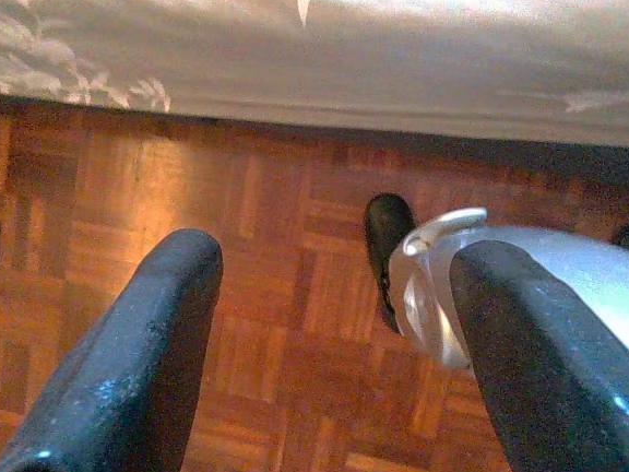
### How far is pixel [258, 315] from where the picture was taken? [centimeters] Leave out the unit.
71.3

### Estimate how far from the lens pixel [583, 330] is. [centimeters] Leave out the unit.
6.6

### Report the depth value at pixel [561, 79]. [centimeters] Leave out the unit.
26.8

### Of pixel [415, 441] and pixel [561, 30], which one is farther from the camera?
pixel [415, 441]

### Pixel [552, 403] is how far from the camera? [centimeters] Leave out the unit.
6.4

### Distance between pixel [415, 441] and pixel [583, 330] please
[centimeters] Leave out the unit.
72.2

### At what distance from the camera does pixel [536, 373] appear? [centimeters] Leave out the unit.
6.8

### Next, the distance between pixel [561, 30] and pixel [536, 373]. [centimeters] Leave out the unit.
24.0

